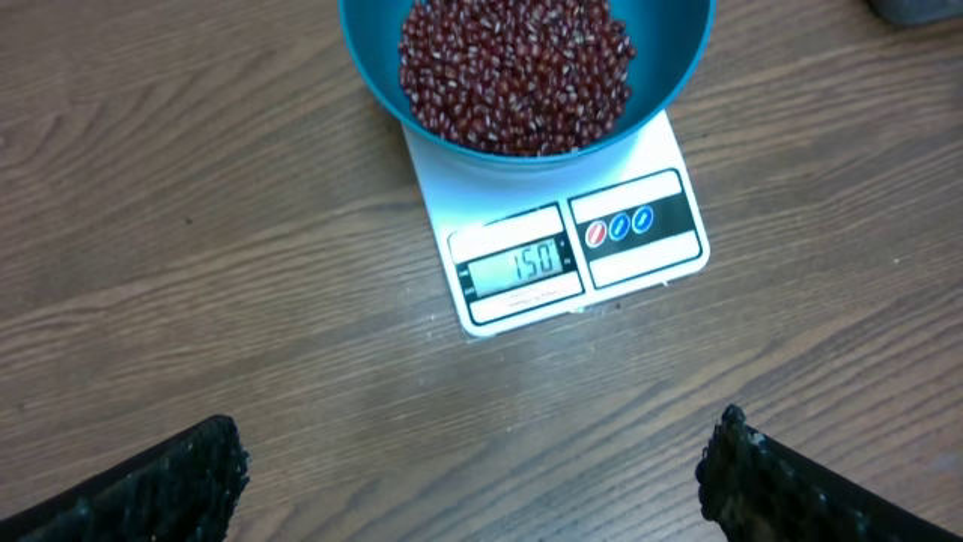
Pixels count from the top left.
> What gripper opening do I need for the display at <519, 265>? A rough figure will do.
2cm
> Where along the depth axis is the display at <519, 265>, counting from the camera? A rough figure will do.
28cm
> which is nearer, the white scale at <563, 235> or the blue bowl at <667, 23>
the blue bowl
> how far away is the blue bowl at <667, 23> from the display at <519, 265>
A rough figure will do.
14cm
